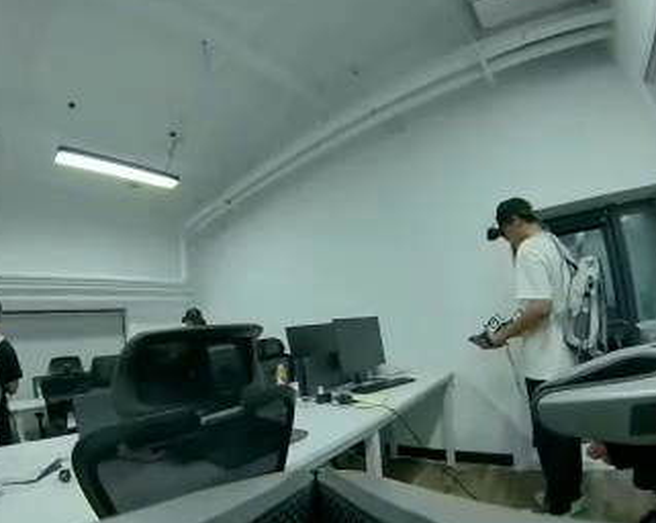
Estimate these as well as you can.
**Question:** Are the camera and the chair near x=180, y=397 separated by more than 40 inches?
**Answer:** no

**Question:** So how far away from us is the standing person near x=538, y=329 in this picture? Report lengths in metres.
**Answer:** 1.254 metres

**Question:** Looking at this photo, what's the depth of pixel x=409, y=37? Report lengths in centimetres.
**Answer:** 239.9 centimetres

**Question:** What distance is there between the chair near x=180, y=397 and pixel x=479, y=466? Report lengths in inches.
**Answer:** 92.9 inches

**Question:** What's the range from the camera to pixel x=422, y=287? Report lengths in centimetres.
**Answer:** 243.5 centimetres

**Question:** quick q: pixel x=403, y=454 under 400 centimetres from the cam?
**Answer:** yes

